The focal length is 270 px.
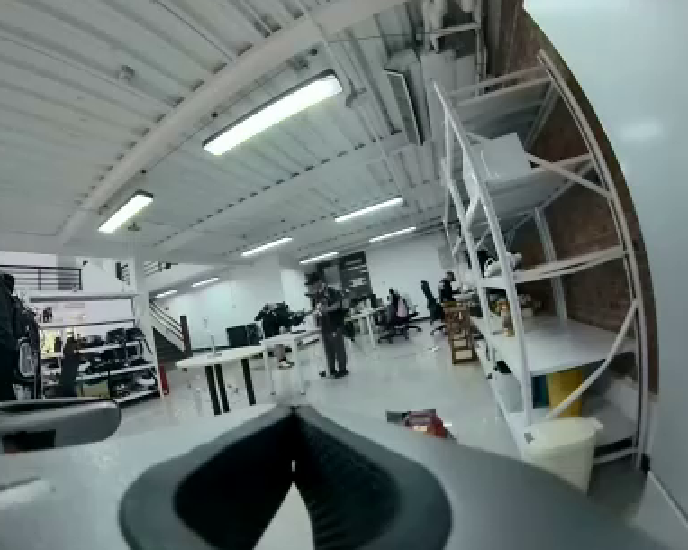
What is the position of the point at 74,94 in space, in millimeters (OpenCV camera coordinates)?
(-1945, -1392, 1183)

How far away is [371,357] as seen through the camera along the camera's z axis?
4894mm

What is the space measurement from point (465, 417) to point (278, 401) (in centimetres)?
220.4

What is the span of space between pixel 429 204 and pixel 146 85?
15.656 feet

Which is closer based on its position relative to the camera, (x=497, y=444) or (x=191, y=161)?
(x=497, y=444)

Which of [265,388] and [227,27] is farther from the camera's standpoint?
[265,388]

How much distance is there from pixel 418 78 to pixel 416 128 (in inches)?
26.73

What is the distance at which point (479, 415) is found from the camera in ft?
6.35

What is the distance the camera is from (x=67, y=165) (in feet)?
5.77

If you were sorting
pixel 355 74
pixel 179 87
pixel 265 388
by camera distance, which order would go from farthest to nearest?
pixel 265 388
pixel 355 74
pixel 179 87

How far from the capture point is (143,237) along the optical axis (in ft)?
12.84

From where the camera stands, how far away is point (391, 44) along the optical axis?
183.3 cm

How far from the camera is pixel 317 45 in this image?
167.1 centimetres

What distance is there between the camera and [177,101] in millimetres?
1752

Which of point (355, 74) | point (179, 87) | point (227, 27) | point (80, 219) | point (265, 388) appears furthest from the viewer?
point (265, 388)

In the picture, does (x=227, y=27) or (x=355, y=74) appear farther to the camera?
(x=355, y=74)

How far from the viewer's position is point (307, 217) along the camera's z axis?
16.588 feet

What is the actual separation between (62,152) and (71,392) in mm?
2851

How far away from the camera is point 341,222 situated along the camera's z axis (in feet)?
16.09

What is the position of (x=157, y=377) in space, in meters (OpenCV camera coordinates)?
(-3.080, 1.775, 3.728)

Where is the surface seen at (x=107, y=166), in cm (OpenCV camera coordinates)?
(-245.0, -117.2, 207.6)

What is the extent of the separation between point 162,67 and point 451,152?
2.10 meters

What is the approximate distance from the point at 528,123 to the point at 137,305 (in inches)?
212.39
